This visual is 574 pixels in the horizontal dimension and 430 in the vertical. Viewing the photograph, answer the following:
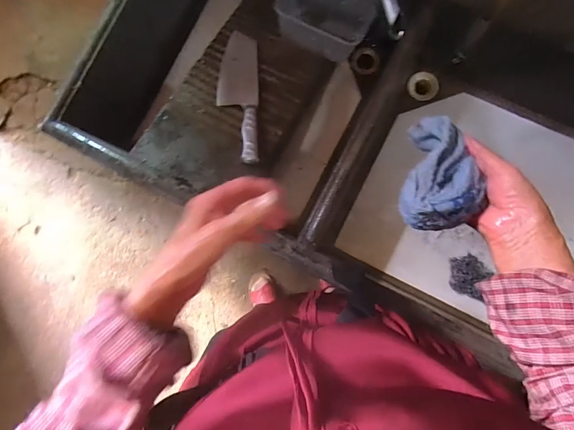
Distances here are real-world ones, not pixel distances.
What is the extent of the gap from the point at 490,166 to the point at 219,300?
1033mm

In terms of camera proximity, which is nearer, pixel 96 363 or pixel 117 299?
pixel 96 363

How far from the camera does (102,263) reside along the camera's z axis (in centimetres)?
124.7

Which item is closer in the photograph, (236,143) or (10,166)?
(236,143)

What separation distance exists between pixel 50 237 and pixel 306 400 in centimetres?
134.9

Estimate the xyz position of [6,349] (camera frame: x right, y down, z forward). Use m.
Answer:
(-1.149, 0.552, 1.459)

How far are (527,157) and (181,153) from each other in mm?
617

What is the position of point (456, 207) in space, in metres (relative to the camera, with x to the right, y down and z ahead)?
(0.154, -0.007, 0.335)

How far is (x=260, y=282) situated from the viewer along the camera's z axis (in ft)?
3.943

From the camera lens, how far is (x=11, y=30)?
124.5 cm

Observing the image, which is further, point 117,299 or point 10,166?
point 10,166

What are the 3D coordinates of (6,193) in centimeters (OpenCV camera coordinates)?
(-99.7, -7.5, 126.4)

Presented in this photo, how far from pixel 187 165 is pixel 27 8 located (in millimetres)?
1173

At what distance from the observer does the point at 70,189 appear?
125.6cm

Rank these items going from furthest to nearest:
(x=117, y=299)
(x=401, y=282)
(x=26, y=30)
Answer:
(x=26, y=30)
(x=401, y=282)
(x=117, y=299)

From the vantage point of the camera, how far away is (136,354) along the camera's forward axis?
270 mm

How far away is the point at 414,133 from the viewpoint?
39.8 cm

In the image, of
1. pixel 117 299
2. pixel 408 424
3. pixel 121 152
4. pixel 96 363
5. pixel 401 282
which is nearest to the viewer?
pixel 408 424

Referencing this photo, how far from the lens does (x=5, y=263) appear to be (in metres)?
1.241

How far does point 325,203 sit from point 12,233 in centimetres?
123.4

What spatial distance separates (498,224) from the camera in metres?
0.347

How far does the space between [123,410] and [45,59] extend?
1370 mm

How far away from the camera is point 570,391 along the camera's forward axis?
28.8 centimetres
